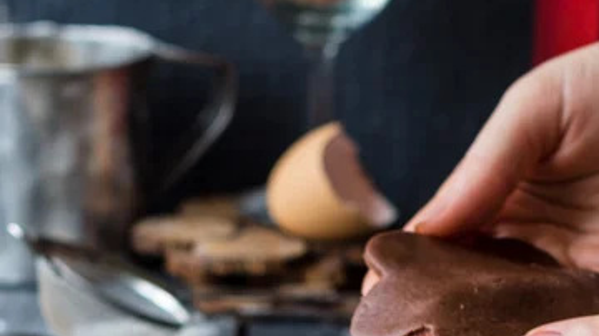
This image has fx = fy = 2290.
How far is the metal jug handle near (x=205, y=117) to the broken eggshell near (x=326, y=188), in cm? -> about 8.3 cm
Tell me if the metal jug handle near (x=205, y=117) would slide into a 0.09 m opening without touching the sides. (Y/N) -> Y
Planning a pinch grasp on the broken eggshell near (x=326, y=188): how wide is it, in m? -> about 0.041 m
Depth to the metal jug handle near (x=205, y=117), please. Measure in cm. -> about 93.3 cm
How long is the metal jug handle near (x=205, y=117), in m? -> about 0.057 m
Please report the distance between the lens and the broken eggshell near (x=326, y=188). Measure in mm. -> about 878 mm
